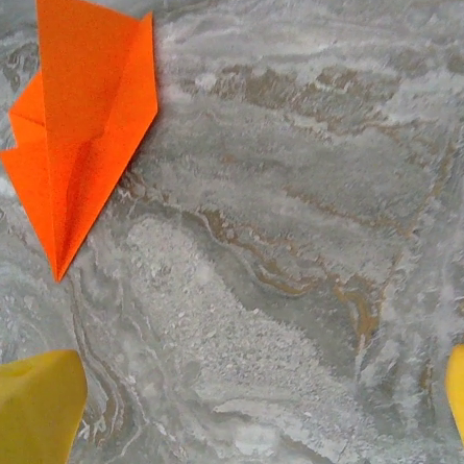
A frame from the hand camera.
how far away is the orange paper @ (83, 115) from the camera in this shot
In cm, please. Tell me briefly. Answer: The camera sees the orange paper @ (83, 115) at a depth of 28.6 cm.
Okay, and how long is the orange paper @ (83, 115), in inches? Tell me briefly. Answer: Measured along its longest side, the orange paper @ (83, 115) is about 7.4 in.
